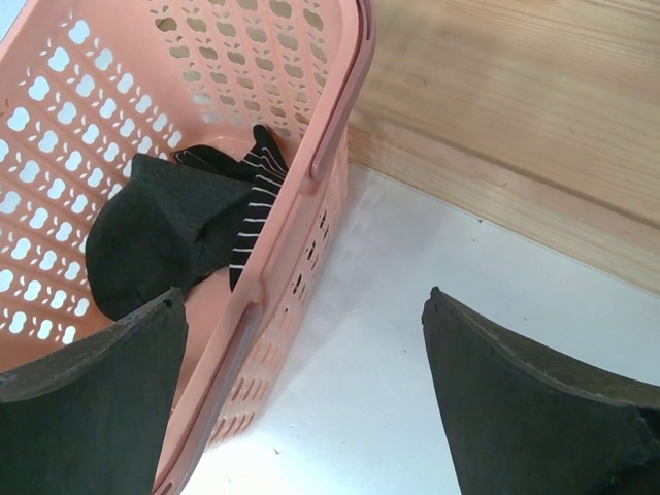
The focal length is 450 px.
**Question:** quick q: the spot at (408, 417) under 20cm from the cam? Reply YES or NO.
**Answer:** NO

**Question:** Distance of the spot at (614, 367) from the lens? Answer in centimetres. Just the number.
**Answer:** 29.5

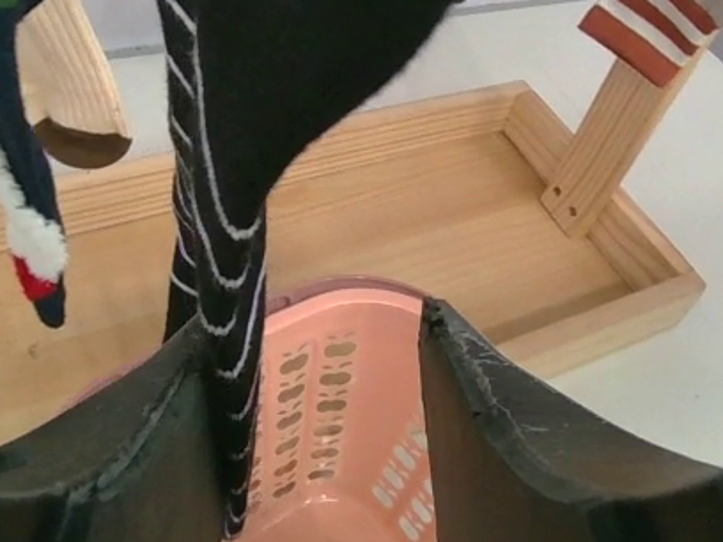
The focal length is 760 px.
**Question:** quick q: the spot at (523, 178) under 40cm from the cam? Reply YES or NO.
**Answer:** NO

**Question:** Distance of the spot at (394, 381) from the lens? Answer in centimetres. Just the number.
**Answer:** 36.8

